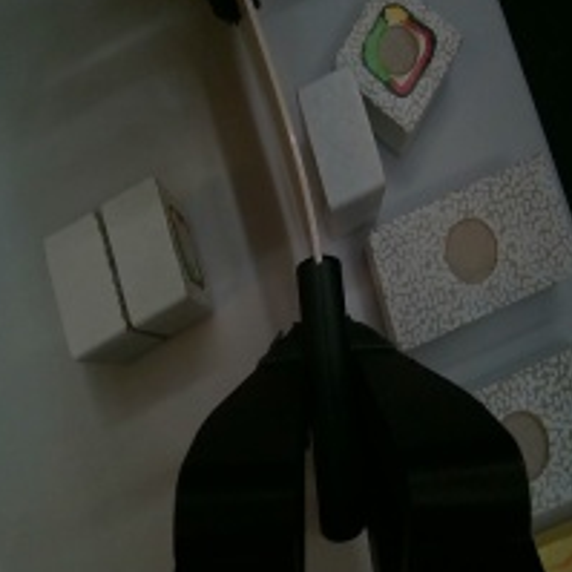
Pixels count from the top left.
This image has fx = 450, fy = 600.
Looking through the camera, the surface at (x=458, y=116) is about 190mm away.
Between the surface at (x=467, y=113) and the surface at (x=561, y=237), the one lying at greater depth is the surface at (x=467, y=113).
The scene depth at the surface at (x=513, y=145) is 187mm.
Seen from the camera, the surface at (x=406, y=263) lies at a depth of 167mm.
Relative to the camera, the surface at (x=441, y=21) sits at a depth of 175mm.
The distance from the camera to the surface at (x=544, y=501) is 161mm.
